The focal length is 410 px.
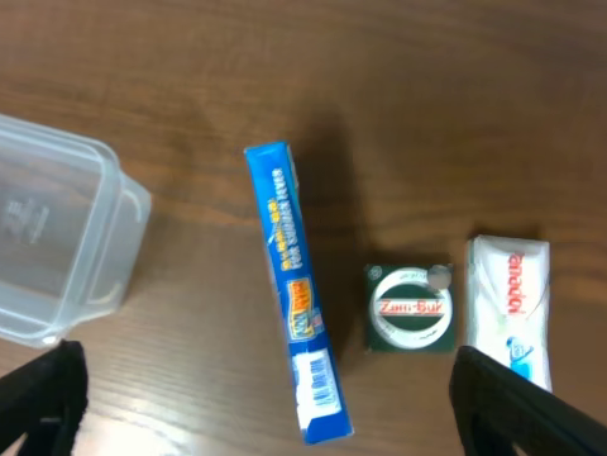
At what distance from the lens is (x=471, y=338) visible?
31.0 cm

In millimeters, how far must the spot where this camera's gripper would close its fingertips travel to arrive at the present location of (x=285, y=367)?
243

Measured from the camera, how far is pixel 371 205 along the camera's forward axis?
0.341 metres

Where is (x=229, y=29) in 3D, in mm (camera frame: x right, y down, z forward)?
(-67, -178, 363)

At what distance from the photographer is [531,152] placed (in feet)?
1.138

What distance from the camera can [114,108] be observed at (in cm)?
35.5

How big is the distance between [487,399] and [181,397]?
29.3 centimetres

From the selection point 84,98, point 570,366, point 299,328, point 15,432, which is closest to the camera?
point 15,432

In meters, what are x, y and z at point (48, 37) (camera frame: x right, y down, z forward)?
(-0.240, -0.180, 0.364)

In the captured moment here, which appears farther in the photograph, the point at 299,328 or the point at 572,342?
the point at 572,342

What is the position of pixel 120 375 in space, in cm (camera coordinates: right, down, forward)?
(-15.1, 12.1, 32.5)

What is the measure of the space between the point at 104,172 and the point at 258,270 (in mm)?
142

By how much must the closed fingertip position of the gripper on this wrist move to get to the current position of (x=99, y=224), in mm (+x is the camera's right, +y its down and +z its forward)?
(-120, -36, 152)

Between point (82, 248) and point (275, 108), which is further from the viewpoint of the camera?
point (275, 108)

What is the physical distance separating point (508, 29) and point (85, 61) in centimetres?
37.5

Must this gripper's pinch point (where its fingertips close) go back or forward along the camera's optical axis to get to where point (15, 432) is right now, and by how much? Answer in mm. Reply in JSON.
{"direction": "back", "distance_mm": 28}

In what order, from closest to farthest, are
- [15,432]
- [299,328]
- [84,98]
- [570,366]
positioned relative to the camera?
[15,432] < [299,328] < [570,366] < [84,98]

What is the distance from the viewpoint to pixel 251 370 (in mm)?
325

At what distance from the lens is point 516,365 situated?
0.957 ft

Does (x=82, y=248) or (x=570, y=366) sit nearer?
(x=82, y=248)

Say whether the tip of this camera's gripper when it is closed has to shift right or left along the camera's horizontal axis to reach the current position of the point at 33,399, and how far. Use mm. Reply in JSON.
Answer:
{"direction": "left", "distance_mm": 41}

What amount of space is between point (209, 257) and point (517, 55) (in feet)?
1.015

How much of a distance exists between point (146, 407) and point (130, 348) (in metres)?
0.048

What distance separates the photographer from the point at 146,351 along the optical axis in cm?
32.8

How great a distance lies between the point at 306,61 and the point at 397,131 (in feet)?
0.327

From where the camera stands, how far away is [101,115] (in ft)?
1.161

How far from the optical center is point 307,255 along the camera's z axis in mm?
235
